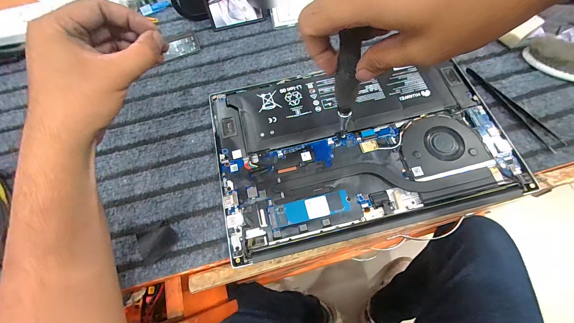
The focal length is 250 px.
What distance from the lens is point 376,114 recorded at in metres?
0.305

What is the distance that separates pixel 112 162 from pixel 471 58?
0.486 meters

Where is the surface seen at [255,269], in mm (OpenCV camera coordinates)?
(-32, 111, 260)

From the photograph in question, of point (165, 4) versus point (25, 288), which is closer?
point (25, 288)

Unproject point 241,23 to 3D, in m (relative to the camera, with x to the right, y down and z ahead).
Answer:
(-0.070, -0.212, 0.390)

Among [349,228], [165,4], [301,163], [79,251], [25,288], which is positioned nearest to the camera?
[25,288]

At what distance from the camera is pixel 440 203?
26.1cm

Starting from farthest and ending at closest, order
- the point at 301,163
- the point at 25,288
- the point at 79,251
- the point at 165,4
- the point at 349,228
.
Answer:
1. the point at 165,4
2. the point at 301,163
3. the point at 349,228
4. the point at 79,251
5. the point at 25,288

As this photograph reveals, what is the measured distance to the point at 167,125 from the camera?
327 mm

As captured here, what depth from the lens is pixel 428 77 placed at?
320 millimetres

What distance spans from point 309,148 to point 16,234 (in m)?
0.250

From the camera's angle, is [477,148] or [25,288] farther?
[477,148]

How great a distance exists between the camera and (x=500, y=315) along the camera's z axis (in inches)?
16.98

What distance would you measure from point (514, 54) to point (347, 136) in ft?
0.875

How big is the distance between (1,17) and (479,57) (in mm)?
721

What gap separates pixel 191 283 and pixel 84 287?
90mm

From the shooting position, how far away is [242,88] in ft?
1.087

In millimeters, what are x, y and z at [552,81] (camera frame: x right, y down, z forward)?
(342, -103, 327)

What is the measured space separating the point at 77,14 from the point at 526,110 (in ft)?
1.543

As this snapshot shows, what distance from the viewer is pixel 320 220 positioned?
0.257m

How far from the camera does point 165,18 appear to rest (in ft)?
1.330

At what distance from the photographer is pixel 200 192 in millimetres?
289

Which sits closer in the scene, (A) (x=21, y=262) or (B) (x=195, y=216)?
(A) (x=21, y=262)
